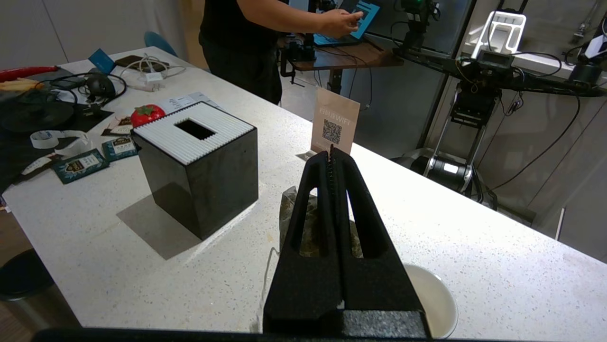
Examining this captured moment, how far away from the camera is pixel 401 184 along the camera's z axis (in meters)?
0.638

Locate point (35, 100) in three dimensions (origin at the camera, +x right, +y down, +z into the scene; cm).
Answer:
(-70.5, -18.4, 79.1)

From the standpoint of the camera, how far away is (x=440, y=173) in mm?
1310

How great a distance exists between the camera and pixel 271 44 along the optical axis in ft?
3.627

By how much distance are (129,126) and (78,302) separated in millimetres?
456

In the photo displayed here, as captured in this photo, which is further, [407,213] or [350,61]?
[350,61]

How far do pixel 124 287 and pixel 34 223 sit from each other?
230mm

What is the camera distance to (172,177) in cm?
44.5

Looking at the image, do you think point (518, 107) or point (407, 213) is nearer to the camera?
point (407, 213)

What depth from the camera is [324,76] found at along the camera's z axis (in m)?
1.709

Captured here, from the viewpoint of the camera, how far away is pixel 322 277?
0.074 metres

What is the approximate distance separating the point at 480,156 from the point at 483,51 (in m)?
0.614

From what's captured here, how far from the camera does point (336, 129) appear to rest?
61.7 cm

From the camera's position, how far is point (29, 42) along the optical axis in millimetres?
1615

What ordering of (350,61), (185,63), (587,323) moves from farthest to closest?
(350,61), (185,63), (587,323)

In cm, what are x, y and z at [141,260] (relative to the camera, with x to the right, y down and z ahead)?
(-25.2, 13.6, 46.6)

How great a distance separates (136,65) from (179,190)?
79.8 cm

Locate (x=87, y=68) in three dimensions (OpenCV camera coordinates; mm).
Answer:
(-723, -343, 1003)

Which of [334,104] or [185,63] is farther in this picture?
[185,63]

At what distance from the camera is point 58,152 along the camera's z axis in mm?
637

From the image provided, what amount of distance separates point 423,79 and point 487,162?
0.549m

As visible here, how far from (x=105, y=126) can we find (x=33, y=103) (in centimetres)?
22.2

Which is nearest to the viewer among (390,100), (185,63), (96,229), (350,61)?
(96,229)
